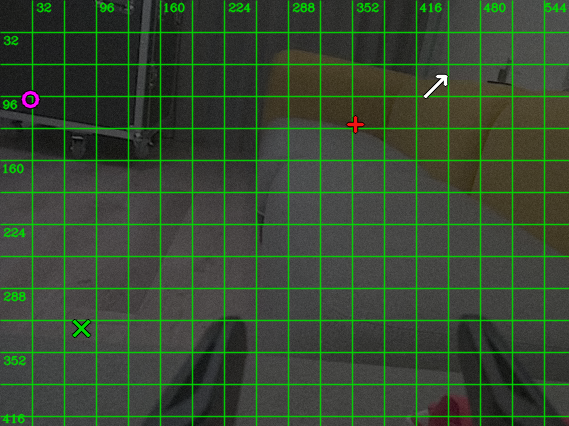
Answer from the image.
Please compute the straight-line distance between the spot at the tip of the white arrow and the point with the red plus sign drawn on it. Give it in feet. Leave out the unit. 2.1
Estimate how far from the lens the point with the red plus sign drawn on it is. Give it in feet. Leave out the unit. 9.1
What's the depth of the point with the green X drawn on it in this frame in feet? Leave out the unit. 3.6
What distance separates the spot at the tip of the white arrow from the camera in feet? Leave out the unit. 9.7
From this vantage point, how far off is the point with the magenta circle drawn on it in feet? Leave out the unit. 8.1
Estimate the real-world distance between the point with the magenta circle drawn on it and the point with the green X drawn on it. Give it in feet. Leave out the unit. 5.4
